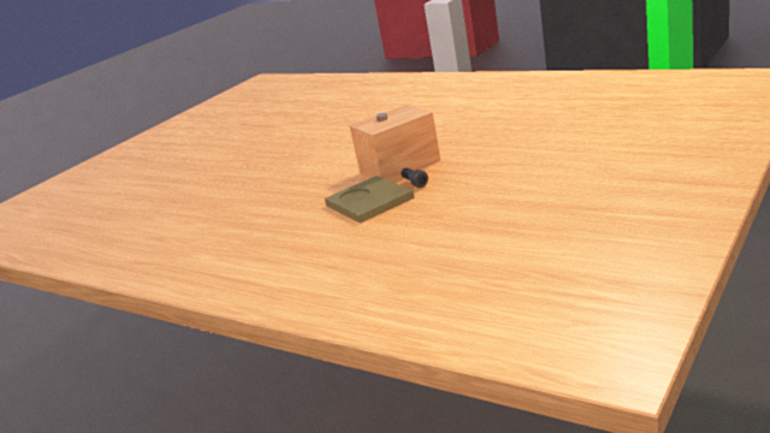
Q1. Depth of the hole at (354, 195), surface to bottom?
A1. 0.3 cm

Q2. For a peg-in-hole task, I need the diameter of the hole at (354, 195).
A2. 4.3 cm

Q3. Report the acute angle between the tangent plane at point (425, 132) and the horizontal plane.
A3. 90 degrees

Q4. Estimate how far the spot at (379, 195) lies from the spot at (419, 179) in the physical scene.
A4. 6.5 cm

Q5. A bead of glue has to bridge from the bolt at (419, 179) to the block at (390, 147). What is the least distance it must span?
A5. 1.9 cm

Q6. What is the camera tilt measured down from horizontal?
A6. 25 degrees

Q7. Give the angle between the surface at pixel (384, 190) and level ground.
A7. 0 degrees

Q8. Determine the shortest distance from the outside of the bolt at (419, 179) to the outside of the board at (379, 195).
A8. 1.5 cm

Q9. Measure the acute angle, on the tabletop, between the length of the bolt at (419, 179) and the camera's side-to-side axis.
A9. 58 degrees

